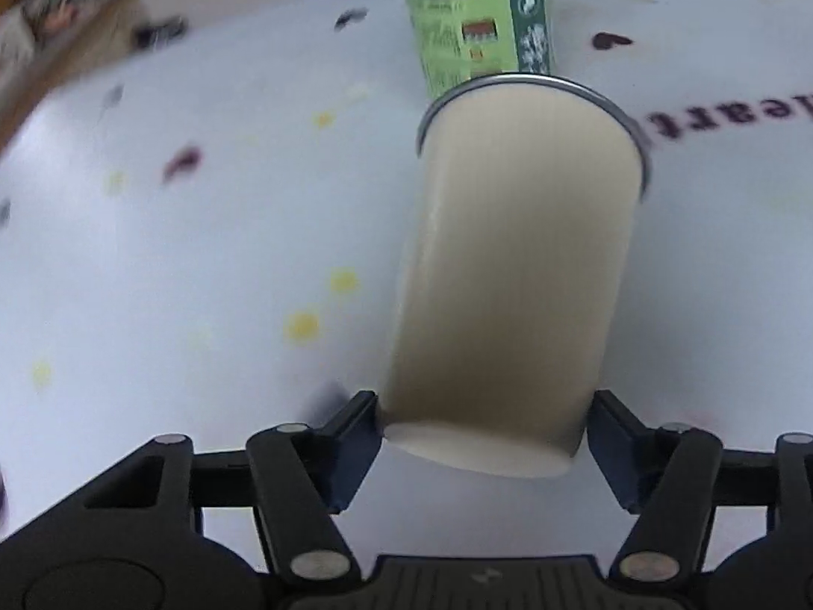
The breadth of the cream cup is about five centimetres.
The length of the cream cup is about ten centimetres.
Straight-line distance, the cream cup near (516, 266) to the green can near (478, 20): fourteen centimetres.
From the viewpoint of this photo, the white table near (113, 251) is twenty-six centimetres away.
